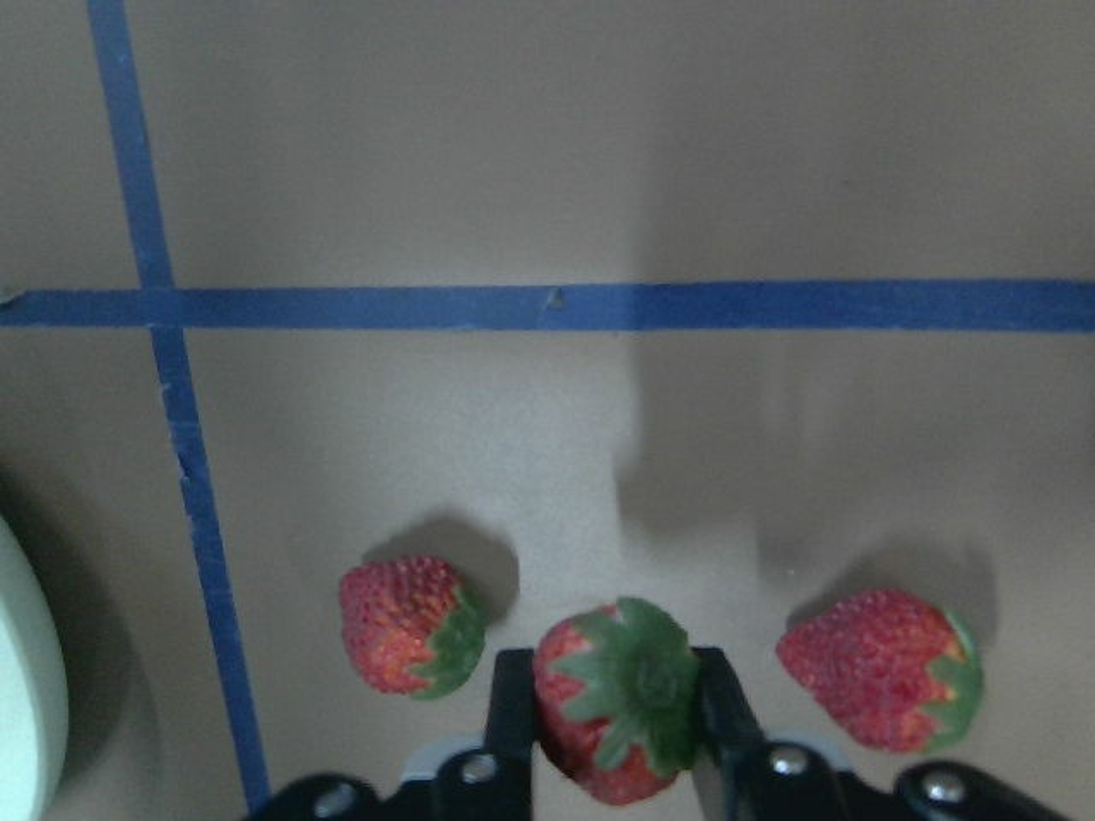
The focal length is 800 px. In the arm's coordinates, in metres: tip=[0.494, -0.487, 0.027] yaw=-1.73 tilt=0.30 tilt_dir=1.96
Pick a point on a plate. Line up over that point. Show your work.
Plate: pixel (31, 667)
Spot straight below the gripper: (610, 699)
Offset right in the image ≈ -0.156 m
Offset up in the image ≈ -0.018 m (measured parallel to the ground, though from here the point appears above the landing spot)
Image right, in the arm's axes = (cos(yaw), sin(yaw)) = (cos(-1.73), sin(-1.73)) = (-0.159, -0.987)
Image up, in the arm's axes = (-sin(yaw), cos(yaw)) = (0.987, -0.159)
Move = offset right × image right + offset up × image up = -0.156 × (-0.159, -0.987) + (-0.018) × (0.987, -0.159) = (0.007, 0.157) m
Goal = tip + move = (0.494, -0.487) + (0.007, 0.157) = (0.501, -0.330) m
Distance to move = √(0.007² + 0.157²) = 0.157 m
Lined up before moving (within 0.02 m)? 0.157 ≥ 0.02, so no
